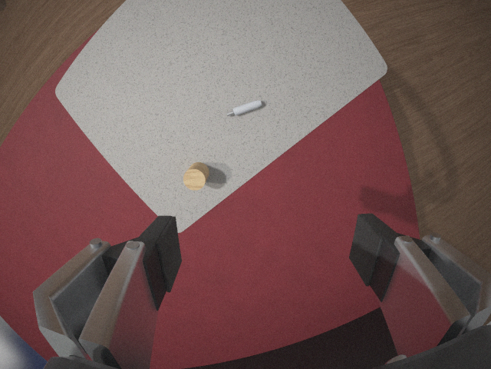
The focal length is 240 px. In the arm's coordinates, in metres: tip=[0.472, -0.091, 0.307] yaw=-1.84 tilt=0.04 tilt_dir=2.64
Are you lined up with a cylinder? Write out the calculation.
Cylinder: pixel (196, 176)
Spot straight below the gripper: (253, 137)
Error right in the picture ≈ -0.081 m
Error up in the picture ≈ -0.047 m
Picture right, in the arm's axes = (cos(yaw), sin(yaw)) = (cos(-1.84), sin(-1.84)) = (-0.266, -0.964)
Picture up, in the arm's axes = (-sin(yaw), cos(yaw)) = (0.964, -0.266)
Move = error right * picture right + error up * picture up = -0.081 * (-0.266, -0.964) + (-0.047) * (0.964, -0.266) = (-0.024, 0.091) m
New position = tip + move = (0.472, -0.091) + (-0.024, 0.091) = (0.448, 0.000) m
Length of the move = sqrt((-0.024)^2 + 0.091^2) = 0.094 m
Lined up (within 0.02 m)? 0.094 >= 0.02, so no
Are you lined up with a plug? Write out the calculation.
Plug: pixel (245, 108)
Spot straight below the gripper: (253, 137)
Error right in the picture ≈ -0.012 m
Error up in the picture ≈ 0.044 m
Picture right, in the arm's axes = (cos(yaw), sin(yaw)) = (cos(-1.84), sin(-1.84)) = (-0.266, -0.964)
Picture up, in the arm's axes = (-sin(yaw), cos(yaw)) = (0.964, -0.266)
Move = error right * picture right + error up * picture up = -0.012 * (-0.266, -0.964) + 0.044 * (0.964, -0.266) = (0.046, 0.000) m
New position = tip + move = (0.472, -0.091) + (0.046, 0.000) = (0.518, -0.091) m
Length of the move = sqrt(0.046^2 + 0.000^2) = 0.046 m
Lined up (within 0.02 m)? 0.046 >= 0.02, so no
